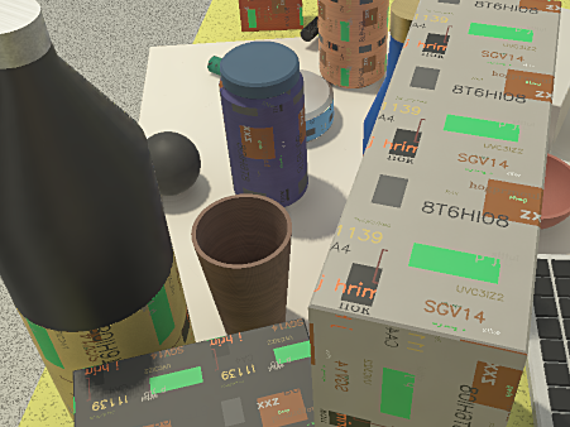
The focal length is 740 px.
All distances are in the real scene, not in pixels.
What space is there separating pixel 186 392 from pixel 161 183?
32.5 centimetres

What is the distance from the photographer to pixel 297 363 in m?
0.341

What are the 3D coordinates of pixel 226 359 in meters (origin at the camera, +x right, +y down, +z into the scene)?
(-0.027, 0.067, 0.345)

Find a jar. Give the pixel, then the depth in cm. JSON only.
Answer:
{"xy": [264, 120], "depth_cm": 57.2}

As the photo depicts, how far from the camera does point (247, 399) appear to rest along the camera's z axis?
330 millimetres

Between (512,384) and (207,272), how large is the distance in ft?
1.020

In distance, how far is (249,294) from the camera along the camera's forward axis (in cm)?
49.9

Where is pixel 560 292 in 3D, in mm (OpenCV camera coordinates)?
(207, 59, 550)

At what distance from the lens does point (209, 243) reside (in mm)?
523

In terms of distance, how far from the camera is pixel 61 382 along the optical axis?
1.404 ft

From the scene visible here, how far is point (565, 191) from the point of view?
62.1 centimetres

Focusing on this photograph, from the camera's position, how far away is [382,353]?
21.3 cm

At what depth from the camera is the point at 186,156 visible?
637 mm

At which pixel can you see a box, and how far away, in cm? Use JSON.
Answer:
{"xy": [434, 281], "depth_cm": 21.1}

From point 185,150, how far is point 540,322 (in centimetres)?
32.0

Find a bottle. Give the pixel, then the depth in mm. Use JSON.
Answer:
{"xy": [66, 202], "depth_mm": 325}
